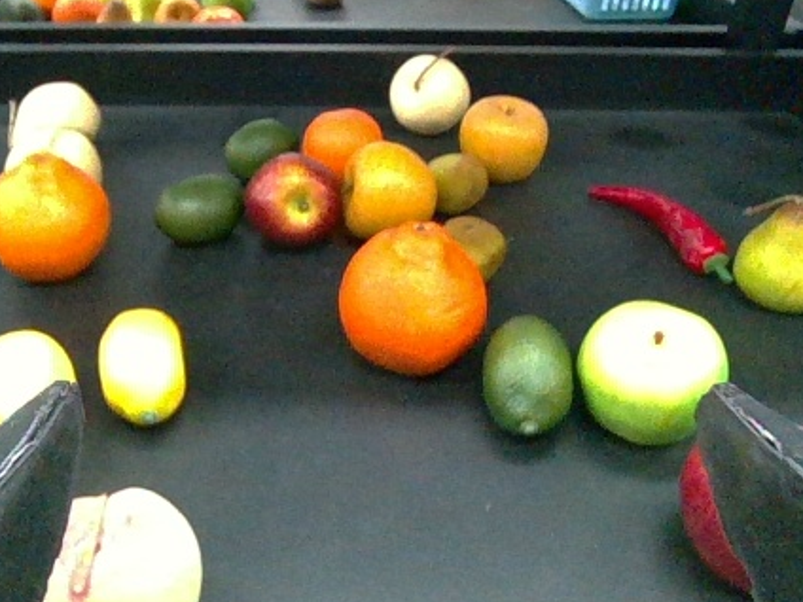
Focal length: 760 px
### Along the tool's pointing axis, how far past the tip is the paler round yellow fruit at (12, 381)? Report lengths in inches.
10.8

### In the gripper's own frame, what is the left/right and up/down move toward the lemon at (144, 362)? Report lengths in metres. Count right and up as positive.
(-0.122, -0.240)

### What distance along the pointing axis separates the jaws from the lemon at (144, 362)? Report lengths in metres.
0.304

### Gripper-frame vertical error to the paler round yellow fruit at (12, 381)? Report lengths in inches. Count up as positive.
-9.0

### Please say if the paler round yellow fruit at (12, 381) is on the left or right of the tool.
left

